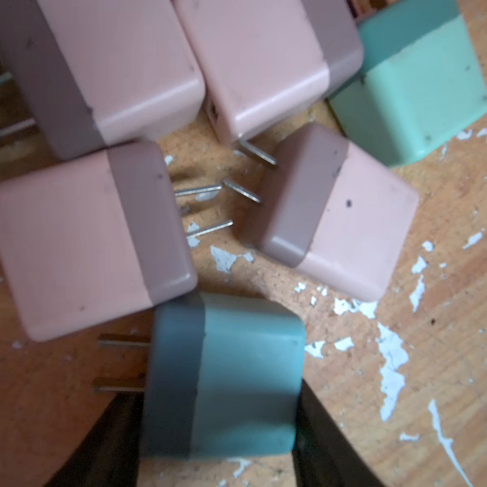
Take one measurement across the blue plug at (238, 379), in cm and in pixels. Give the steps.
Real size ≈ 4.4 cm
Edges: (147, 371), (301, 386)
Apparent size = sqrt((301 - 147)^2 + (386 - 371)^2) = 155 px
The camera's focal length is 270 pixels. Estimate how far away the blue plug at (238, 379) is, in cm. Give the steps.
Distance = focal length * real size / apparent size = 270 * 4.4 / 155 = 7.7 cm
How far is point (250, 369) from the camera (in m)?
0.075
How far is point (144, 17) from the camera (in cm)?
7.1
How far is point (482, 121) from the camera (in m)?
0.124
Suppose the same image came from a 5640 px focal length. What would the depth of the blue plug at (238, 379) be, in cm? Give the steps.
Distance = focal length * real size / apparent size = 5640 * 4.4 / 155 = 160.1 cm
